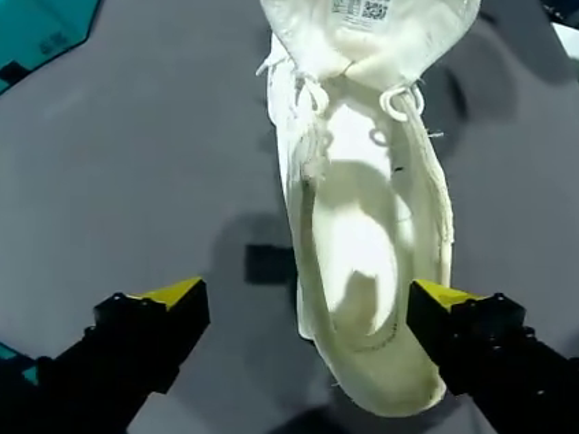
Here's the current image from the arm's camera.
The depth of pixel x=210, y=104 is 8.8 inches.
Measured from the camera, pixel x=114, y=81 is 9.2 inches away.
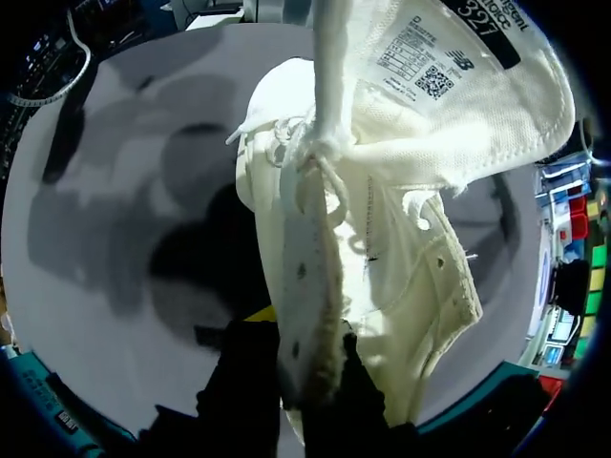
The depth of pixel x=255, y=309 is 5.6 inches.
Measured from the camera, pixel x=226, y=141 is 5.9 inches away.
